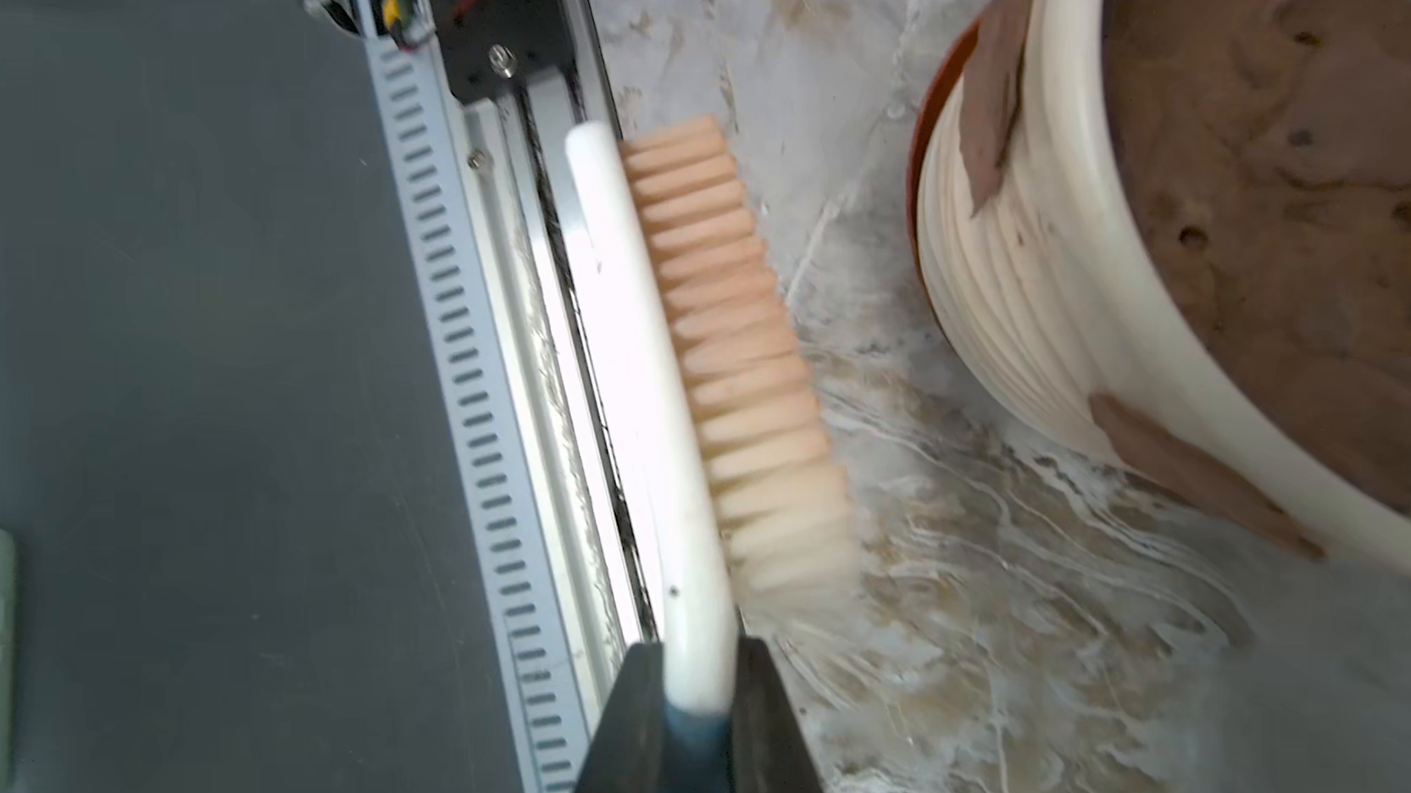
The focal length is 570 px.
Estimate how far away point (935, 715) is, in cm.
27.1
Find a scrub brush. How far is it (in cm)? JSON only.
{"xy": [747, 482], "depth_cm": 8.7}
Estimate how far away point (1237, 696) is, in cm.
25.1
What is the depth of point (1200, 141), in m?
0.162
